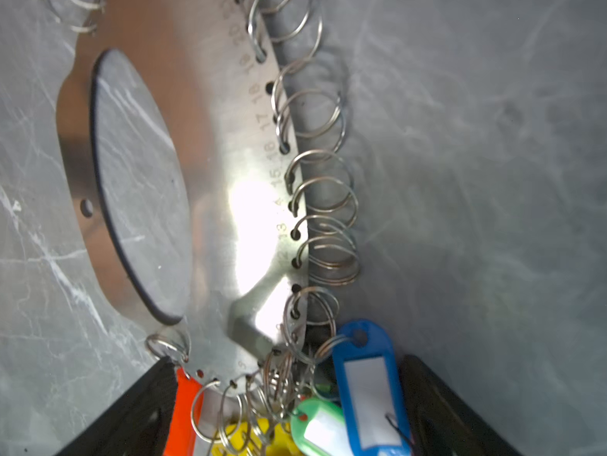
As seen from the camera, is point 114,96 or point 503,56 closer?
point 503,56

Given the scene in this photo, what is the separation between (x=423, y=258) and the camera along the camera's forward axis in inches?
3.61

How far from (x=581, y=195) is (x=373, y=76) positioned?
0.221 ft

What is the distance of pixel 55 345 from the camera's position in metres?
0.152

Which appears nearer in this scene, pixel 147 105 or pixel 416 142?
pixel 416 142

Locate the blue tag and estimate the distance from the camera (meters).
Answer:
(367, 389), 0.088 meters

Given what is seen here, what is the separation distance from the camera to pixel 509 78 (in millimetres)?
77

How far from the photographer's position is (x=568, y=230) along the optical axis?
3.18 inches

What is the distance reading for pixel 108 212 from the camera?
0.122 metres

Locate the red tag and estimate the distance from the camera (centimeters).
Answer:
(183,414), 11.2 centimeters

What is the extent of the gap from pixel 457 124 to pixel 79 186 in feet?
0.543

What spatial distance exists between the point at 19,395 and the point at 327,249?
242 millimetres

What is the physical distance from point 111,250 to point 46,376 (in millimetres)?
110

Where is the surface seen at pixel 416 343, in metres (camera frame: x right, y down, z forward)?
(0.040, 0.039, 0.098)

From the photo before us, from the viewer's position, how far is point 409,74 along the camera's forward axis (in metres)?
0.082

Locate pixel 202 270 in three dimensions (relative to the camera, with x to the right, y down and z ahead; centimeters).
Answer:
(-4.4, 1.7, 11.2)

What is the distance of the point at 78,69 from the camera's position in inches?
4.35

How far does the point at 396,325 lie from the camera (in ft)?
0.323
